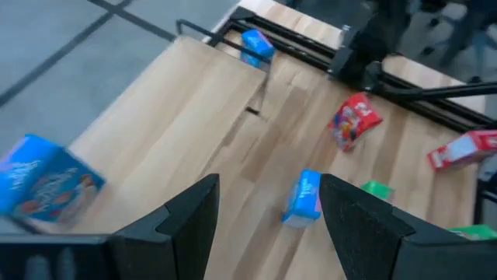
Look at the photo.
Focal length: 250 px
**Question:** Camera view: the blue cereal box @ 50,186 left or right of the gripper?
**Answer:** Left

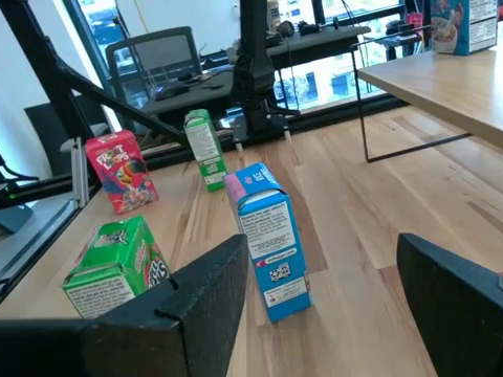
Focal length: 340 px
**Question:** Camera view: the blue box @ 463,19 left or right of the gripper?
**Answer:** Right

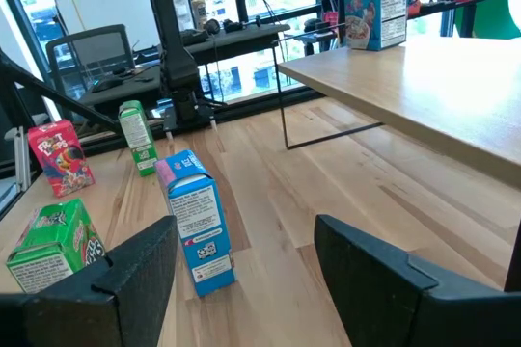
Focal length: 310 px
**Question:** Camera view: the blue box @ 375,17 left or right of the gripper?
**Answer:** Right

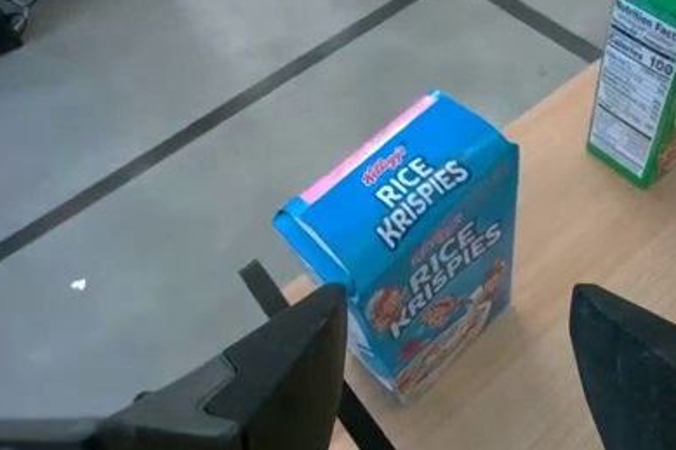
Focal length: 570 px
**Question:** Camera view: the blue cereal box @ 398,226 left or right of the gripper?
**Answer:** Left

